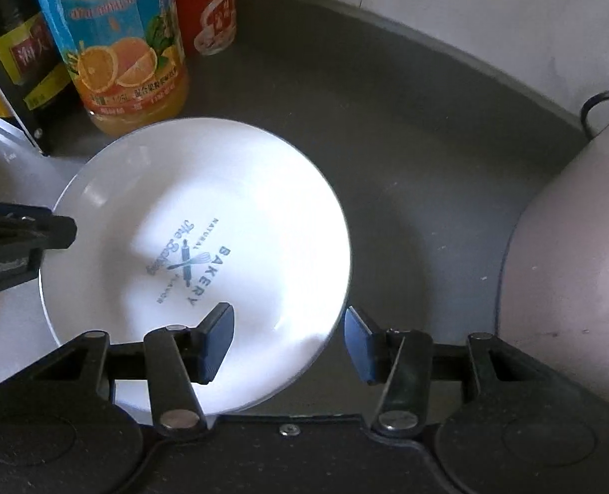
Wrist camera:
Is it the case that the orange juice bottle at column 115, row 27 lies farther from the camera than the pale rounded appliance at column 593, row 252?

yes

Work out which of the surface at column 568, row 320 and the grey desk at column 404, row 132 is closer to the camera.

surface at column 568, row 320

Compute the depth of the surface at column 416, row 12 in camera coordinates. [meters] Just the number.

0.253

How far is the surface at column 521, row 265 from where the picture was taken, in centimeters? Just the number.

19.2

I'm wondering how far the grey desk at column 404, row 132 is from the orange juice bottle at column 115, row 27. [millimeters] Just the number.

222

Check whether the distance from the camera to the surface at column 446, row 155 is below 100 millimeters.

no

